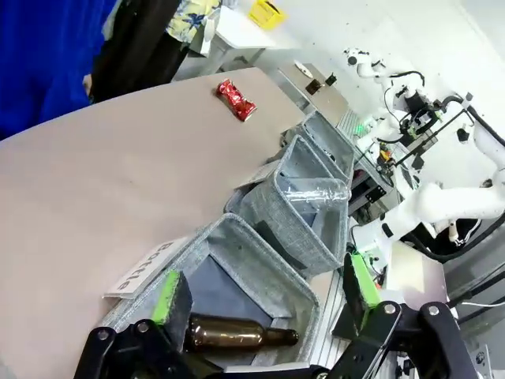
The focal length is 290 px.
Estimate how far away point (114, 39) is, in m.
0.665
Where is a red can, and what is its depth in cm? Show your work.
Location: (237, 100)
Opposite edges: (219, 84), (250, 115)
Span in the image = sqrt((250 - 219)^2 + (115 - 84)^2) = 44 px
Physical span ≈ 12.0 cm
Depth = focal length * physical span / span in the image = 290 * 12.0 / 44 = 79.1 cm
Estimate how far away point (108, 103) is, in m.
0.479
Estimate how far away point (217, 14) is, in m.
0.817
